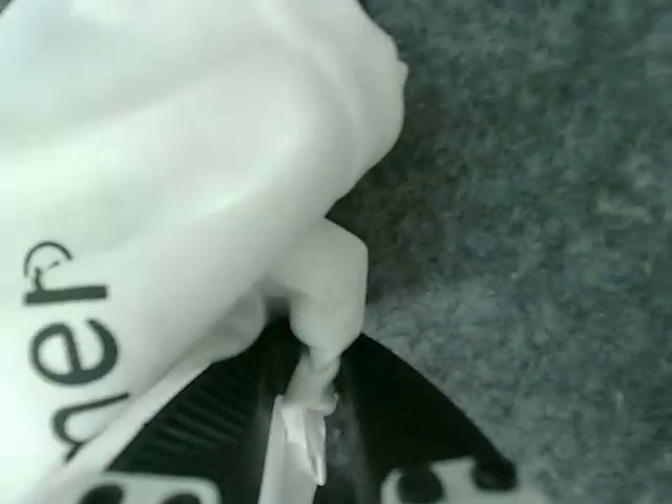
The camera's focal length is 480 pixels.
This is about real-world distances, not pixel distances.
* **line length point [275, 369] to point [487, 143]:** 7 centimetres.
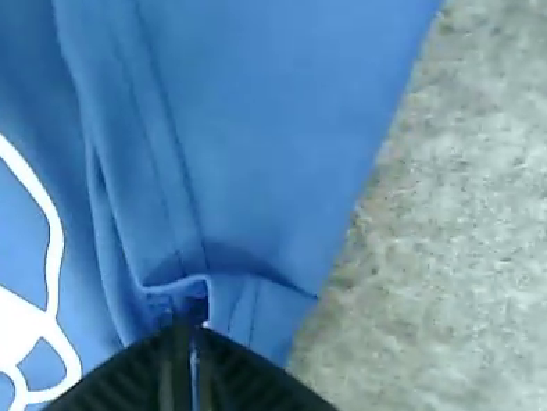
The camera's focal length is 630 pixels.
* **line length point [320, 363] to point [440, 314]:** 4 centimetres.
